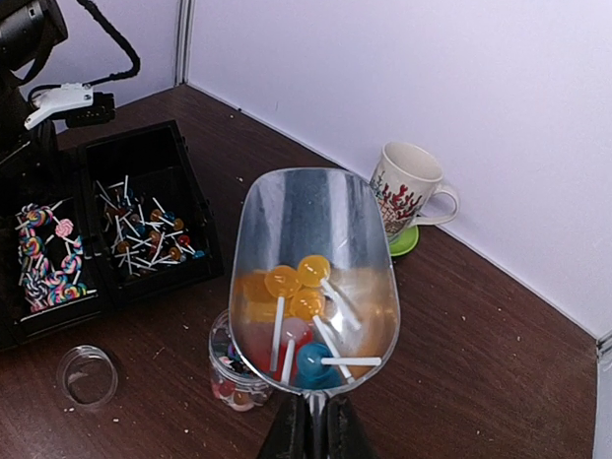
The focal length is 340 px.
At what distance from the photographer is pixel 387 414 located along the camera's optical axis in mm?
328

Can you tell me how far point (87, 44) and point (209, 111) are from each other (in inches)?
12.41

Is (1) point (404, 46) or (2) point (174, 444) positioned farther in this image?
(1) point (404, 46)

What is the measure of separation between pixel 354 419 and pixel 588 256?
613mm

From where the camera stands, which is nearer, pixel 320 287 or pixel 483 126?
pixel 320 287

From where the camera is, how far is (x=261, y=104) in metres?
0.692

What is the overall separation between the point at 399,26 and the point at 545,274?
0.512m

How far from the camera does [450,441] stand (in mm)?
312

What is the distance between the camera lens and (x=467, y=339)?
1.382ft

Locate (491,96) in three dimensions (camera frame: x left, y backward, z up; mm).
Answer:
(-285, -433, 206)

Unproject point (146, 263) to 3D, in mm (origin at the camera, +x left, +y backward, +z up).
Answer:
(172, -331, -37)

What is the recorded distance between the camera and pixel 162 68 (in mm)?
725

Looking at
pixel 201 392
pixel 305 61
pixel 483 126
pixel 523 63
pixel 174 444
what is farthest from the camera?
pixel 305 61

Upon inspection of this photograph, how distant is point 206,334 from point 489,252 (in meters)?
0.504

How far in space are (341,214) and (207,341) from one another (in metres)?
0.262

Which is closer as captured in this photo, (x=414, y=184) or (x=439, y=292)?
(x=414, y=184)

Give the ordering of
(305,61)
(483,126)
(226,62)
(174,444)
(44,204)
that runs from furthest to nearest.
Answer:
(226,62), (305,61), (483,126), (44,204), (174,444)

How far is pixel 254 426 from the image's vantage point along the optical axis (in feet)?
0.956

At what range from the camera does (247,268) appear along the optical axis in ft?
0.418

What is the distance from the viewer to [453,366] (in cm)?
38.6

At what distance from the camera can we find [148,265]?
33.1 cm

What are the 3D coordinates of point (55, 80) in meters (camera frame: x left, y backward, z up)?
(0.499, -0.489, 0.296)

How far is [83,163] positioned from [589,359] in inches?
33.07
